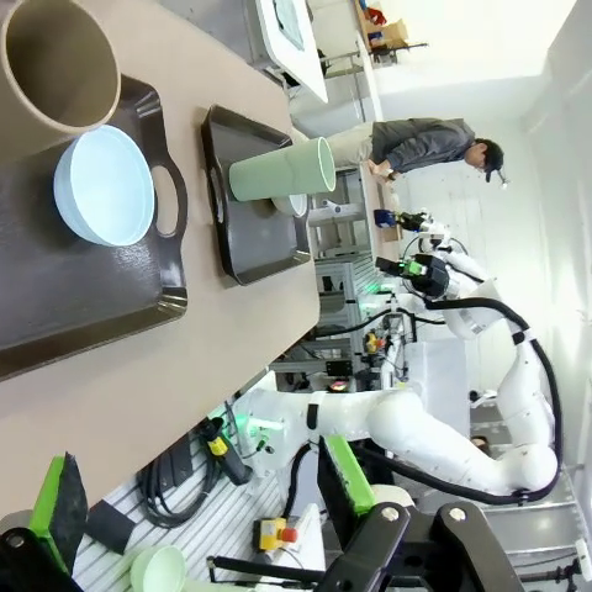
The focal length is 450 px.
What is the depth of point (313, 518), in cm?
121.3
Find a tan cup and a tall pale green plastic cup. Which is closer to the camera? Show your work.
Tan cup: pixel (37, 85), depth ≈ 25.8 cm
Tall pale green plastic cup: pixel (300, 167), depth ≈ 64.4 cm
Depths: 25.8 < 64.4
Closer: tan cup
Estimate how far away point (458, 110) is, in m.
3.764
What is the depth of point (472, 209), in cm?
412.9
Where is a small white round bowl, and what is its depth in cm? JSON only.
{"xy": [105, 202], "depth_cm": 38.6}
